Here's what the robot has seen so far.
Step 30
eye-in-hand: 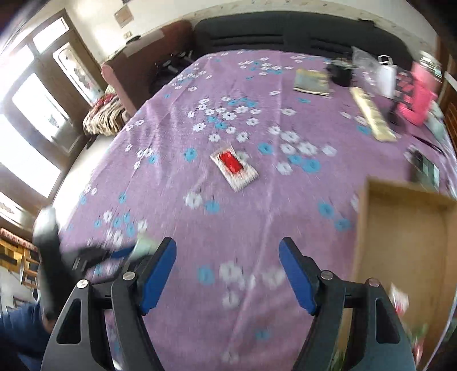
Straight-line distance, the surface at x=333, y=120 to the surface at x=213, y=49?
~57.3 inches
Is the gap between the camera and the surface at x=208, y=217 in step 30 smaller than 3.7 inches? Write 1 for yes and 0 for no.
0
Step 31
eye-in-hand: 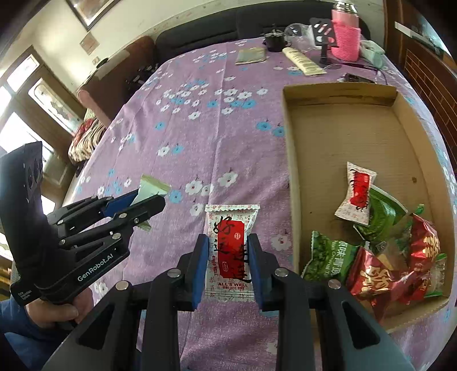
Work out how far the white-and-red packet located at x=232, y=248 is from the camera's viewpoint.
~4.5 inches
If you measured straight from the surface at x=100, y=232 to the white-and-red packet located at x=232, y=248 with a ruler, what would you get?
~4.0 inches
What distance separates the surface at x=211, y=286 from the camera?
~4.6 inches
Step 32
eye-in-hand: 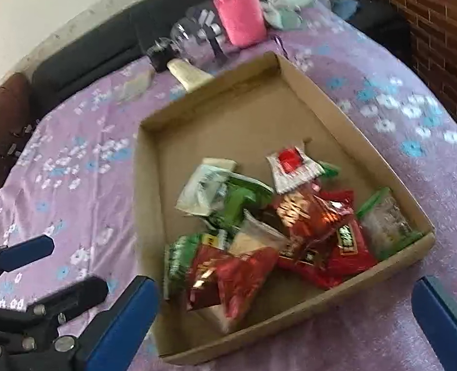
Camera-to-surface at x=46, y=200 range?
~19.0 inches
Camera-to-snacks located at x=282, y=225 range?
~8.1 inches
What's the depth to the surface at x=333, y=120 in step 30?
~10.0 inches
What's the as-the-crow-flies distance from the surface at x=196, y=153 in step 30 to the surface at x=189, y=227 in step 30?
~5.1 inches
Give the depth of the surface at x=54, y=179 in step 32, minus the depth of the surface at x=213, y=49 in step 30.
-24.8 inches
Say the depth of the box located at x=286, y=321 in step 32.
~6.8 inches
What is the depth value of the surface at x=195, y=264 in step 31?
~3.4 inches
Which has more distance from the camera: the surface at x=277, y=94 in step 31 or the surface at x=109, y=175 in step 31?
The surface at x=109, y=175 in step 31
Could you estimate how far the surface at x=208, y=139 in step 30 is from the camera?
~11.8 inches
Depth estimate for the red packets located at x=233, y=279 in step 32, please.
~6.9 inches
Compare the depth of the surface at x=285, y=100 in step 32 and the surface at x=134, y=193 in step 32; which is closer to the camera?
The surface at x=134, y=193 in step 32
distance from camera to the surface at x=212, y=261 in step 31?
~4.6 inches
